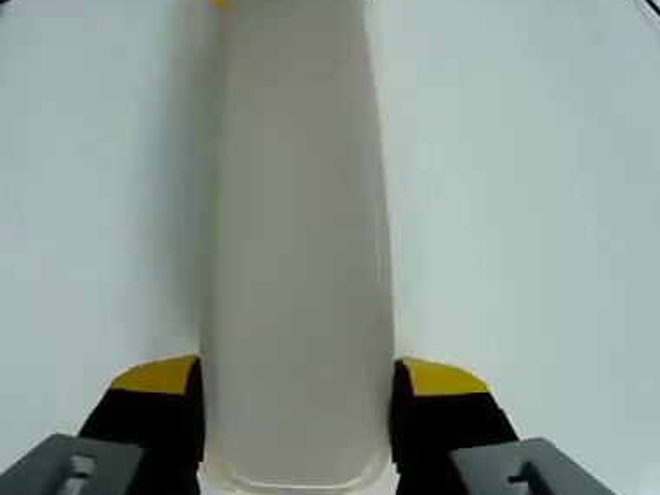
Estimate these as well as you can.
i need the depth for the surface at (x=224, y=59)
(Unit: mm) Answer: The camera is 105 mm from the surface at (x=224, y=59).
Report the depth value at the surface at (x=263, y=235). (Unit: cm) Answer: 9.7 cm.
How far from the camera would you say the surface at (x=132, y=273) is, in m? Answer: Around 0.132 m.
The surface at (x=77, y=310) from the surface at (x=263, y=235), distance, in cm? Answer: The distance is about 9.9 cm.
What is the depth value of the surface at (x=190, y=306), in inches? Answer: That's 5.2 in.
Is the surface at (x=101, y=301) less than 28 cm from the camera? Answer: Yes.
